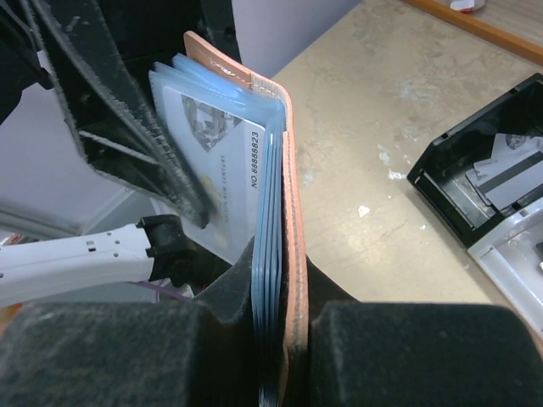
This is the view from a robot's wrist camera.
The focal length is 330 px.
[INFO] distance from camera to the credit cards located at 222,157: 0.131m.
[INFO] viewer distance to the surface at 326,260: 0.490m.
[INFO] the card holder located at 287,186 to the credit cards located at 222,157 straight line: 0.048m.
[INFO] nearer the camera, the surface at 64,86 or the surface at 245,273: The surface at 245,273.
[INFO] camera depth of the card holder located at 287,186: 0.092m.
